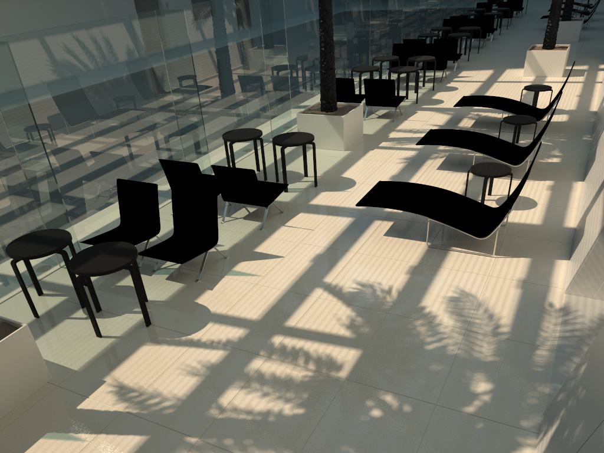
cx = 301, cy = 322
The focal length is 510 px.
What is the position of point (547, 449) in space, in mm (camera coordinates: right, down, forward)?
(1706, 884, 3579)

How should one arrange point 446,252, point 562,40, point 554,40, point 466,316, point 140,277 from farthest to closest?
point 562,40, point 554,40, point 446,252, point 140,277, point 466,316

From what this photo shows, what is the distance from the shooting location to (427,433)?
4.08 m

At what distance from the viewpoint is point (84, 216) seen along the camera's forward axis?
6943 millimetres

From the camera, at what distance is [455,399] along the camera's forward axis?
436cm

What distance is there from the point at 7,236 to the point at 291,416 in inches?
165

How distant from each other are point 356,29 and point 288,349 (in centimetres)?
1145

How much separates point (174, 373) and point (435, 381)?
242cm

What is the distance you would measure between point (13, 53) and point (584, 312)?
6.69 meters

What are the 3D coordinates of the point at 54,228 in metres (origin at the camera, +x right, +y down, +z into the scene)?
(-3.07, -1.16, 6.38)

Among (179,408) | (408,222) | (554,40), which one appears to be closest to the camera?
(179,408)

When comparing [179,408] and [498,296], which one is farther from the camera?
[498,296]

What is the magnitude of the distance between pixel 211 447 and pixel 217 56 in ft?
23.5

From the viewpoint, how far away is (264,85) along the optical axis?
10.1m

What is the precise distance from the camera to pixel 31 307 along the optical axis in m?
5.75

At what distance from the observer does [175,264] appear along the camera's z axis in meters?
6.66

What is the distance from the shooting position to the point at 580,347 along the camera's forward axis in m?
4.80

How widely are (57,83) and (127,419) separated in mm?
4348

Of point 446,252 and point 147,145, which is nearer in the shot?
point 446,252

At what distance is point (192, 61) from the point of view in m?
7.46

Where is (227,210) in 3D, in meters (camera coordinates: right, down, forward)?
(-1.16, -1.73, 7.98)

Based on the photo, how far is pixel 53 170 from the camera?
20.9 ft
